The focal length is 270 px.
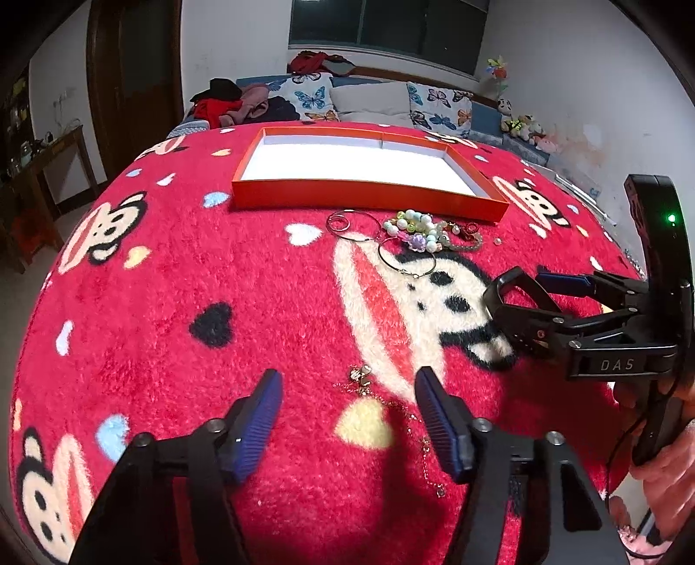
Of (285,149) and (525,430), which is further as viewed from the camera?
(285,149)

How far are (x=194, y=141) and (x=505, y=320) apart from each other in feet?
1.843

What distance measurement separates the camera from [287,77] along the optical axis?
1.279 metres

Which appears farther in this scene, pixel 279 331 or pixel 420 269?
pixel 420 269

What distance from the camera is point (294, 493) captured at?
0.334ft

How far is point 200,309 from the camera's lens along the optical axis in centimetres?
16.0

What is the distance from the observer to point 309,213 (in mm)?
236

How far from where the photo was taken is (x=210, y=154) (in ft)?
1.075

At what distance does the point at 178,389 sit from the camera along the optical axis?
124 millimetres

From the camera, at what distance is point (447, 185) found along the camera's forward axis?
318mm

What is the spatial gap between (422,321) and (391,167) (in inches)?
9.58

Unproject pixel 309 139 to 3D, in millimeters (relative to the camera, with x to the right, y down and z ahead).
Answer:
(-58, -244, 344)

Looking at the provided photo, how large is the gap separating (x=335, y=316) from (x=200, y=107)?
1533 mm

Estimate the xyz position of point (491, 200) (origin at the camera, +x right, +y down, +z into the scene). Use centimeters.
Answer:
(15.9, -11.2, 24.9)

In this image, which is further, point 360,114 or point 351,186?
point 360,114

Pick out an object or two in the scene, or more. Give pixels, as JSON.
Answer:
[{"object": "chain", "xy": [423, 451]}]

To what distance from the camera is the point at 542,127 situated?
1428 mm

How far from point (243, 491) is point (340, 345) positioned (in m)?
0.099
